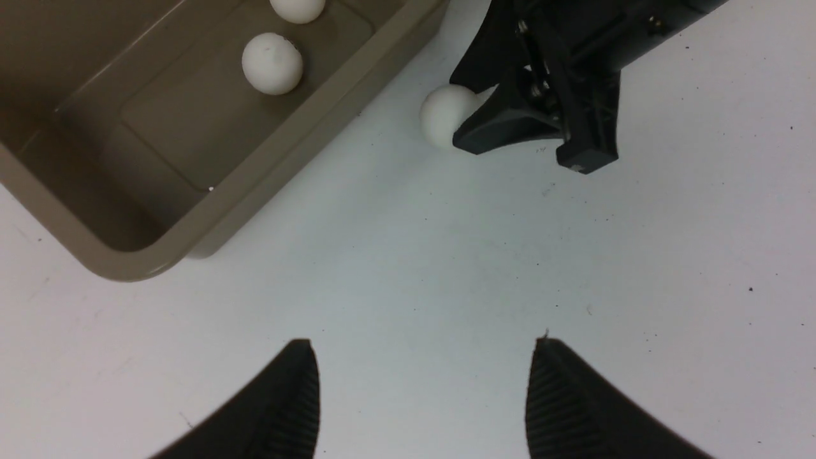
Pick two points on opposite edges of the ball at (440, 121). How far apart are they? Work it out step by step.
Real span ≈ 4.1 cm
Edge pixels: (428, 141), (463, 87)
Apparent span = √((463 - 428)² + (141 - 87)²) = 64 px
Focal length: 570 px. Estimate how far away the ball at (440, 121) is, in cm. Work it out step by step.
Distance = focal length · real span / apparent span = 570 · 4.1 / 64 = 36.5 cm
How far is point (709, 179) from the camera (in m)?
0.386
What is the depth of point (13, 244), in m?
0.388
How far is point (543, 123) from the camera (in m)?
0.309
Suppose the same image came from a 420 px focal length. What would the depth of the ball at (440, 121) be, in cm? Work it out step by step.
Distance = focal length · real span / apparent span = 420 · 4.1 / 64 = 26.9 cm
